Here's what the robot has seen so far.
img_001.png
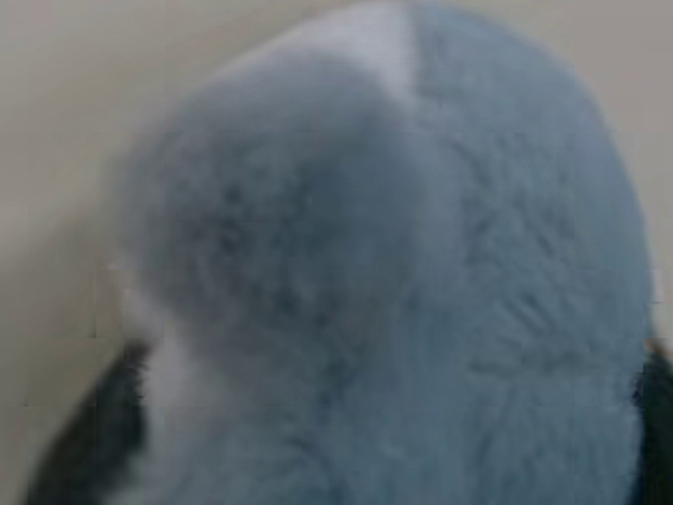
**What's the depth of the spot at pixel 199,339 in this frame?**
Approx. 6.3 cm.

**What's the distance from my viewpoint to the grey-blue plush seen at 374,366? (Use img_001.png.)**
Approx. 6.2 cm.

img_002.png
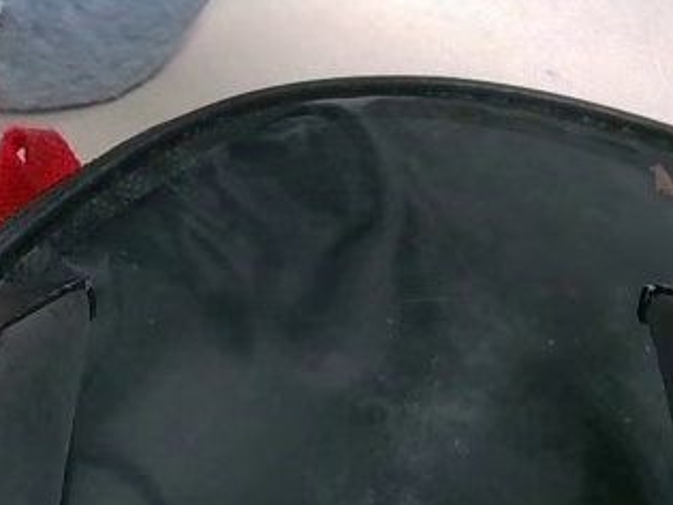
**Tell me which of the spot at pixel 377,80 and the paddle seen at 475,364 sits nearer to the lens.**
The paddle seen at 475,364.

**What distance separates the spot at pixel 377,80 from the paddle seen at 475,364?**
Approx. 6.4 cm.

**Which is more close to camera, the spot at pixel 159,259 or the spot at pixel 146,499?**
The spot at pixel 146,499.

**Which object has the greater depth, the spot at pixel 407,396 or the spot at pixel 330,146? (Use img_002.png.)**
The spot at pixel 330,146.

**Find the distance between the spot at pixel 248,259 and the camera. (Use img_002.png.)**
Approx. 12.9 cm.

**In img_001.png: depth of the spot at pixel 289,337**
Approx. 6.1 cm.

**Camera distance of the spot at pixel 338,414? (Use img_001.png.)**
Approx. 6.0 cm.

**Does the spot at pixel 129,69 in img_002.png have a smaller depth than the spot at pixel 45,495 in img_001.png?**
No.

